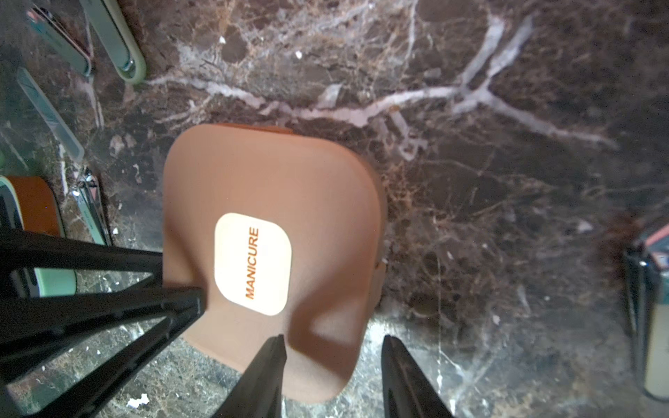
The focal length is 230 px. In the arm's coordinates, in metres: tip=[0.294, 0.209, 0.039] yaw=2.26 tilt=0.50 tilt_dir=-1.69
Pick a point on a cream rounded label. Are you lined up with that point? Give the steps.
Cream rounded label: pixel (252, 242)
Where the gripper would land: (332, 348)
Offset right in the picture ≈ -0.037 m
Offset up in the picture ≈ 0.038 m
Picture right, in the arm's axes = (cos(yaw), sin(yaw)) = (cos(2.26), sin(2.26)) = (-0.636, 0.772)
Picture up, in the arm's axes = (-sin(yaw), cos(yaw)) = (-0.772, -0.636)
Move = offset right · picture right + offset up · picture up = -0.037 · (-0.636, 0.772) + 0.038 · (-0.772, -0.636) = (-0.006, -0.053) m
Target = tip + move = (0.294, 0.209) + (-0.006, -0.053) = (0.288, 0.156) m
Length of the move = √((-0.006)² + (-0.053)²) = 0.053 m
Lined up (within 0.02 m)? 0.053 ≥ 0.02, so no
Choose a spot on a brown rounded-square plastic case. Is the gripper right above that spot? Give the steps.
Brown rounded-square plastic case: pixel (296, 182)
Where the gripper would land: (332, 348)
Offset right in the picture ≈ -0.015 m
Offset up in the picture ≈ 0.063 m
Picture right, in the arm's axes = (cos(yaw), sin(yaw)) = (cos(2.26), sin(2.26)) = (-0.636, 0.772)
Picture up, in the arm's axes = (-sin(yaw), cos(yaw)) = (-0.772, -0.636)
Move = offset right · picture right + offset up · picture up = -0.015 · (-0.636, 0.772) + 0.063 · (-0.772, -0.636) = (-0.039, -0.052) m
Target = tip + move = (0.294, 0.209) + (-0.039, -0.052) = (0.255, 0.157) m
Length of the move = √((-0.039)² + (-0.052)²) = 0.065 m
Lined up (within 0.02 m)? 0.065 ≥ 0.02, so no
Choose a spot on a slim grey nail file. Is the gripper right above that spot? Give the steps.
Slim grey nail file: pixel (73, 151)
Where the gripper would land: (332, 348)
Offset right in the picture ≈ -0.220 m
Offset up in the picture ≈ 0.084 m
Picture right, in the arm's axes = (cos(yaw), sin(yaw)) = (cos(2.26), sin(2.26)) = (-0.636, 0.772)
Picture up, in the arm's axes = (-sin(yaw), cos(yaw)) = (-0.772, -0.636)
Move = offset right · picture right + offset up · picture up = -0.220 · (-0.636, 0.772) + 0.084 · (-0.772, -0.636) = (0.075, -0.223) m
Target = tip + move = (0.294, 0.209) + (0.075, -0.223) = (0.369, -0.014) m
Length of the move = √(0.075² + (-0.223)²) = 0.235 m
Lined up (within 0.02 m)? 0.235 ≥ 0.02, so no
